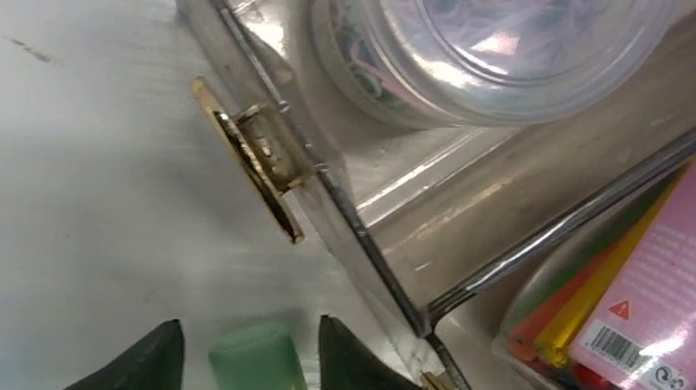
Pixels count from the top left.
Query: distance from fingertips to the pale green marker? [centimeters] Return JSON.
Result: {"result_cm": 0.9}
